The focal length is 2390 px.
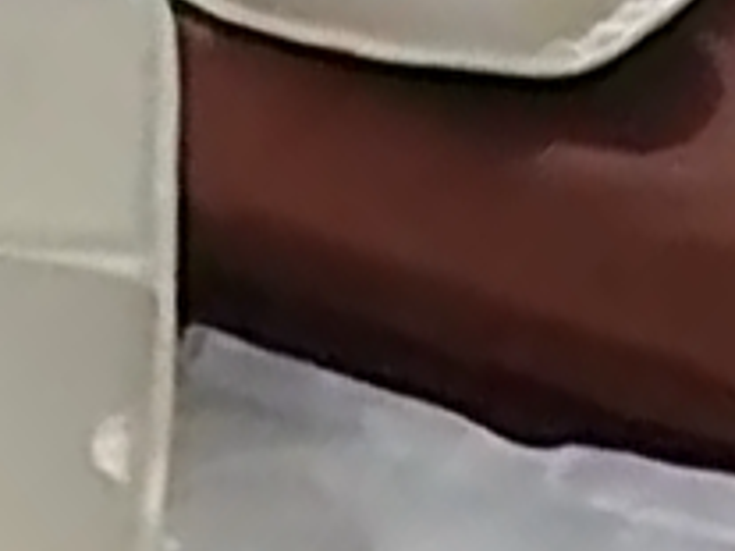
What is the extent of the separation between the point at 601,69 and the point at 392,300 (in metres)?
0.090

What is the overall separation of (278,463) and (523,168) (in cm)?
10.7

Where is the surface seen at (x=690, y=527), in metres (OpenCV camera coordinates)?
(0.083, 0.065, 0.613)

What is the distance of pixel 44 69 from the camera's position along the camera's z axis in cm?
69.3

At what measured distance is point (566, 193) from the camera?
0.663 metres

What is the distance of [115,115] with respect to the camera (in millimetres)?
685

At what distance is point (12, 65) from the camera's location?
27.24 inches

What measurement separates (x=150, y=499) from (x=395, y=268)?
0.357 ft

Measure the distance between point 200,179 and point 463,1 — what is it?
0.093 meters

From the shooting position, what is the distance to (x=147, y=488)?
612 millimetres

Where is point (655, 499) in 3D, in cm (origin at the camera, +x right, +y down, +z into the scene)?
(7.6, 5.9, 62.5)

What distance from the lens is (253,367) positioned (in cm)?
69.0

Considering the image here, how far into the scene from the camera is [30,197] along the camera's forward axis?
66.8cm

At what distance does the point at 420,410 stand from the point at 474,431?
0.061 ft

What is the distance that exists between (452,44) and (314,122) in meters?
0.047

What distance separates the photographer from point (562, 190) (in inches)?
26.16

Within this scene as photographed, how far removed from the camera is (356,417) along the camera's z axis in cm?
67.2

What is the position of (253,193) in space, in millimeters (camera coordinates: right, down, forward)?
(-33, -24, 695)
